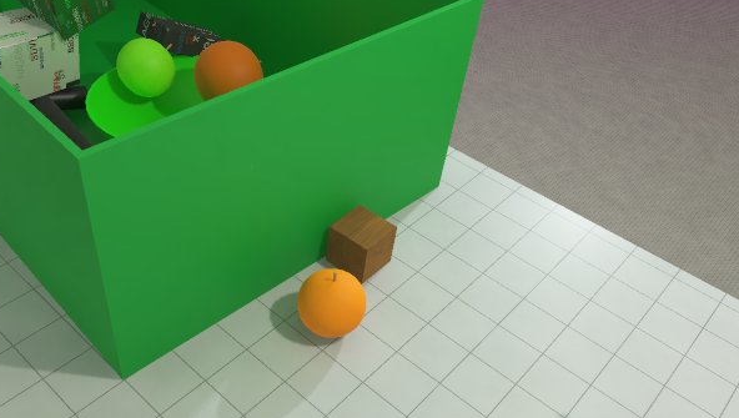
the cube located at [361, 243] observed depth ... 625 millimetres.
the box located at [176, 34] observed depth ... 801 millimetres.
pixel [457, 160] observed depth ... 820 millimetres.
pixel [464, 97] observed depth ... 2778 millimetres.
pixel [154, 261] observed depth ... 490 millimetres.
